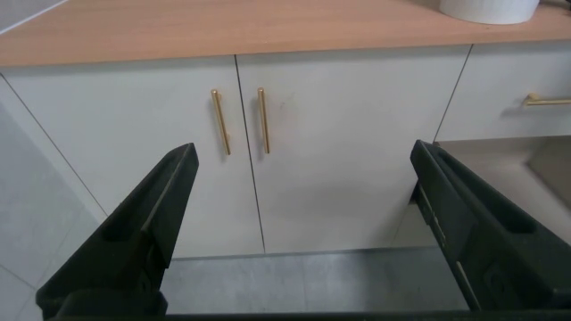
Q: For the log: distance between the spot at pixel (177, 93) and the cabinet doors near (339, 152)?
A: Around 35.1 centimeters.
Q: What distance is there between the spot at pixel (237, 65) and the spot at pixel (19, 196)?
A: Approximately 45.8 centimeters.
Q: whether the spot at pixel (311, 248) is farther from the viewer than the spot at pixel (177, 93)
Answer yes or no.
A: yes
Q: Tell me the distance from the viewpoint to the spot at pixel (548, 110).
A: The spot at pixel (548, 110) sits about 60.6 centimeters away.
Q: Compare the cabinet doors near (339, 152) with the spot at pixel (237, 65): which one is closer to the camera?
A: Looks like the spot at pixel (237, 65).
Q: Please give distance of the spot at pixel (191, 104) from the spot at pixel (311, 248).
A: ~61.0 centimeters
